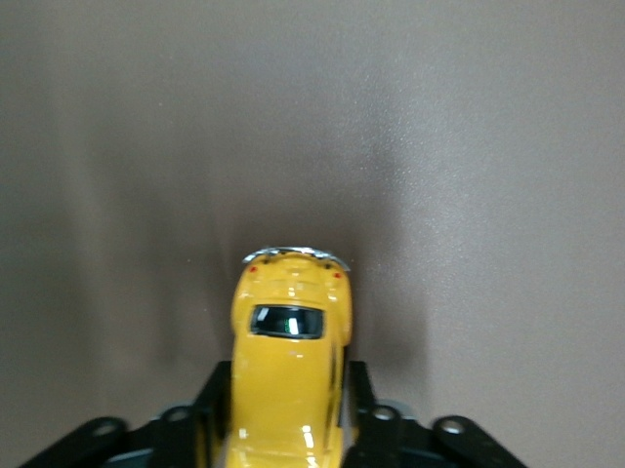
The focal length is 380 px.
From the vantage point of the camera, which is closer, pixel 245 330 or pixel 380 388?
pixel 245 330

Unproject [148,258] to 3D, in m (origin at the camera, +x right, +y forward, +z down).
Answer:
(-0.068, 0.155, 0.008)

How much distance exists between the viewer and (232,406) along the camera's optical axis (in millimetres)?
131

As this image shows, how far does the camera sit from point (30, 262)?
0.155 meters

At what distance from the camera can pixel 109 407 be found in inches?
6.46

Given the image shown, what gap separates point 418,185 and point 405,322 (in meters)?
0.055

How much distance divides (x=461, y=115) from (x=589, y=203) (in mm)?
59

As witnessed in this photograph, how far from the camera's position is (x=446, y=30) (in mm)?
135

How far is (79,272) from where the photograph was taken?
15.5 centimetres

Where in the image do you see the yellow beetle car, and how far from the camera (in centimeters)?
(288, 362), 12.9 centimeters

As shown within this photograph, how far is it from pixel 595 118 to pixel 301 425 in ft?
0.499

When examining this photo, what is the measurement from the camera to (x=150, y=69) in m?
0.141

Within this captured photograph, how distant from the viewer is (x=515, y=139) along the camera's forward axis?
14.0 cm

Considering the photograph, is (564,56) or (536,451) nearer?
(564,56)

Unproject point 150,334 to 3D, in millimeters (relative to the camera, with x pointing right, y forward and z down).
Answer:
(-69, 159, 41)

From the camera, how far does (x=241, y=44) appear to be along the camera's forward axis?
0.456 ft

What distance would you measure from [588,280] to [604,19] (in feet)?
0.311
